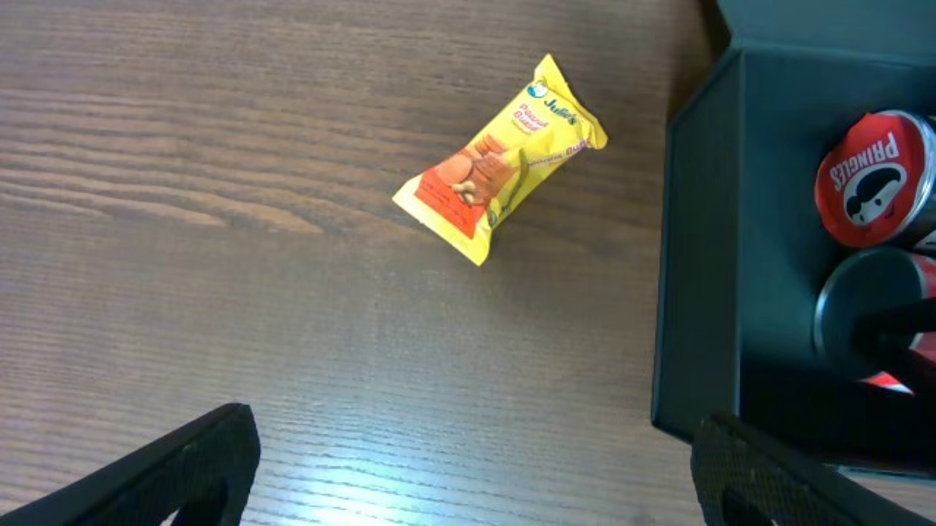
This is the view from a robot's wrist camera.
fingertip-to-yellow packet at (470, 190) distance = 7.0 inches
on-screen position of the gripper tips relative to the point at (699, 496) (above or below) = above
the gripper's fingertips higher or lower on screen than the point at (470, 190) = lower
